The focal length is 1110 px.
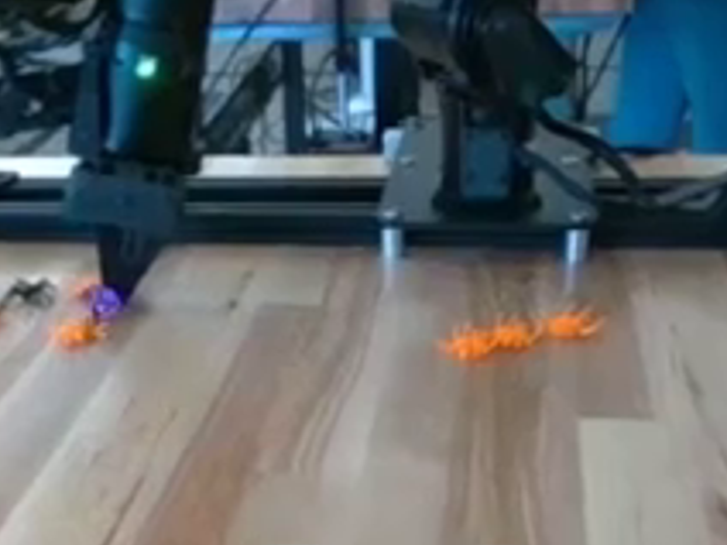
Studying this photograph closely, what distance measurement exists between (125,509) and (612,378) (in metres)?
0.232

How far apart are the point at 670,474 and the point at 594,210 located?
243 millimetres

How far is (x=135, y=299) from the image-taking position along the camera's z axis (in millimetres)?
624

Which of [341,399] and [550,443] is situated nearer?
[550,443]

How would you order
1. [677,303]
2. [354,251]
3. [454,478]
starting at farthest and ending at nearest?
[354,251] → [677,303] → [454,478]

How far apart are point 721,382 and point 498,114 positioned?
214 millimetres

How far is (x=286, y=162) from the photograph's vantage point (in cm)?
85.0

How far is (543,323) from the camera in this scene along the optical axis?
575mm

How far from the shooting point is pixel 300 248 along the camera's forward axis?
2.262ft

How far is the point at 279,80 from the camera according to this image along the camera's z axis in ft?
9.572

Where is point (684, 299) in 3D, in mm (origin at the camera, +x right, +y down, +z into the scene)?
(169, 16, 600)

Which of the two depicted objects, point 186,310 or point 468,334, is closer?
point 468,334

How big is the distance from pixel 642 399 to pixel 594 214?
17.7 centimetres

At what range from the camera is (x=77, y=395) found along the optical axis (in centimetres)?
51.9

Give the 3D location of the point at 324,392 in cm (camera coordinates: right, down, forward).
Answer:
(-1.9, 5.6, 51.6)

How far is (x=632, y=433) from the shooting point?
0.473m

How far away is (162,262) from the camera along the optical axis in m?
0.674

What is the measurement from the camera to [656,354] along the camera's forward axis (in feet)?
1.774

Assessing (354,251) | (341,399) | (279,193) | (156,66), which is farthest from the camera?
(279,193)

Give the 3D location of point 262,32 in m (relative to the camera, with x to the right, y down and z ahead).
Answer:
(-0.157, -0.359, 1.740)

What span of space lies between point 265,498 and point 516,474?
10.1cm

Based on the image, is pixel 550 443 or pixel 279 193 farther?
pixel 279 193

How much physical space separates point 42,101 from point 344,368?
8.28 inches
